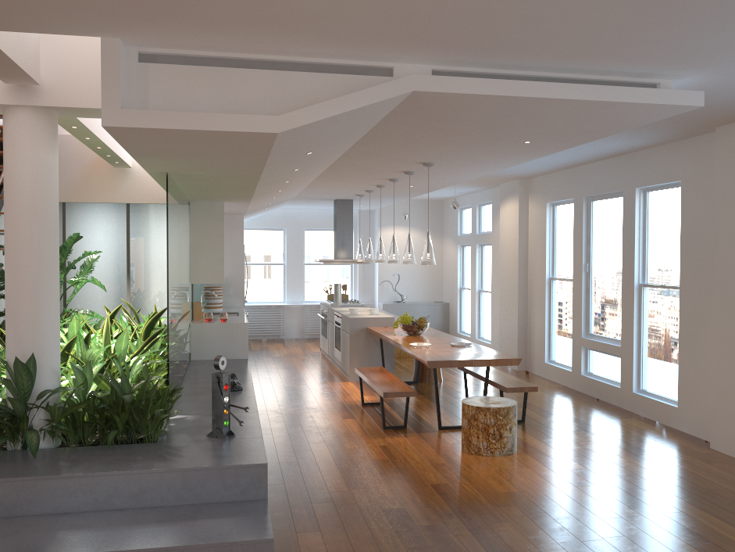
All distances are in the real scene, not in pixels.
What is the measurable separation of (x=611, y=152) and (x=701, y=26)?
13.4ft

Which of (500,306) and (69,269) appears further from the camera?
(500,306)

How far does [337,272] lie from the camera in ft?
45.5

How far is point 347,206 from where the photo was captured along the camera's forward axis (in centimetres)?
1109

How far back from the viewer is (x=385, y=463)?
5.43 meters

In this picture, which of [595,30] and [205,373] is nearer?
[595,30]

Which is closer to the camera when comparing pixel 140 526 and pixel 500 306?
pixel 140 526

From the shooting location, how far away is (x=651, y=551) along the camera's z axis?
380 cm

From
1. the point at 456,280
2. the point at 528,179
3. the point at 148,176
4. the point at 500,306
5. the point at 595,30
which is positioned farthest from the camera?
the point at 456,280

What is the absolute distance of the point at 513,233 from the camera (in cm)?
993

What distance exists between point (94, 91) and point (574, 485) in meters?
4.22

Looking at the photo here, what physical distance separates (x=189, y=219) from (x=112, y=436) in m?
4.15

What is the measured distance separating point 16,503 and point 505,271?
7585 millimetres

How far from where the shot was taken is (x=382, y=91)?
12.3ft

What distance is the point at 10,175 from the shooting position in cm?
447

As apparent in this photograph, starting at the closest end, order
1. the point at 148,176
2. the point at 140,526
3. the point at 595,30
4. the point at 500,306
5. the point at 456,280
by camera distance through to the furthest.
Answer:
1. the point at 595,30
2. the point at 140,526
3. the point at 148,176
4. the point at 500,306
5. the point at 456,280

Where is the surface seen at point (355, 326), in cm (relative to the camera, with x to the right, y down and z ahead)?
(-15, 65, 891)

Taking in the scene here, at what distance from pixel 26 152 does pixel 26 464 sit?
1941 millimetres

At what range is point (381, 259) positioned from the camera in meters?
8.82

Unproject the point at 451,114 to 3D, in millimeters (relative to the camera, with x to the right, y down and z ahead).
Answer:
(533, -1029, 4412)

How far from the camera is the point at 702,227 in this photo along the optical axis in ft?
20.1

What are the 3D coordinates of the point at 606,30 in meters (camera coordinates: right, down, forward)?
(1.15, -1.18, 3.32)

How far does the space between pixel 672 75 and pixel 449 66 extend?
4.50ft
